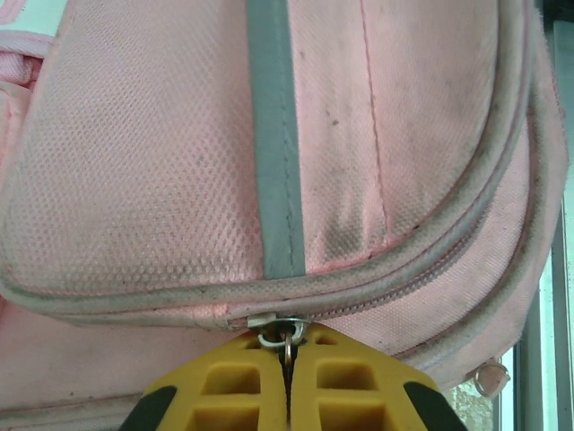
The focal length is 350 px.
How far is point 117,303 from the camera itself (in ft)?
0.26

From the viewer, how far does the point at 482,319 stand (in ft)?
0.35

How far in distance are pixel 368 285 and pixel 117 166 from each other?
6.9cm

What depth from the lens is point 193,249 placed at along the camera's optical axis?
8.2 cm

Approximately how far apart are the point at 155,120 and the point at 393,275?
7.1cm

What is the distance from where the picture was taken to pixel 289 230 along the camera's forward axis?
7.9cm

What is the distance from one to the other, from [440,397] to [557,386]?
0.21m

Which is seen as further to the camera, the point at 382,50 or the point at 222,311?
the point at 382,50

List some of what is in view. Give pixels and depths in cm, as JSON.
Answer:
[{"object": "pink backpack", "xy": [152, 180], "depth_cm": 8.6}]

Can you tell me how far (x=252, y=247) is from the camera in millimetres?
80

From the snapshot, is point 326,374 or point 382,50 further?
point 382,50

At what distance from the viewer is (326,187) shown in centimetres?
8.6

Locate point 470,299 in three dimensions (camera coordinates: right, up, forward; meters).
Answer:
(0.057, -0.026, 0.107)

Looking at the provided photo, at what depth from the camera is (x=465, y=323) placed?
107 mm

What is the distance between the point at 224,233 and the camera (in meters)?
0.08

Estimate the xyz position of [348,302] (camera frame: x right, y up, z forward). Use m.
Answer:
(0.015, -0.020, 0.081)
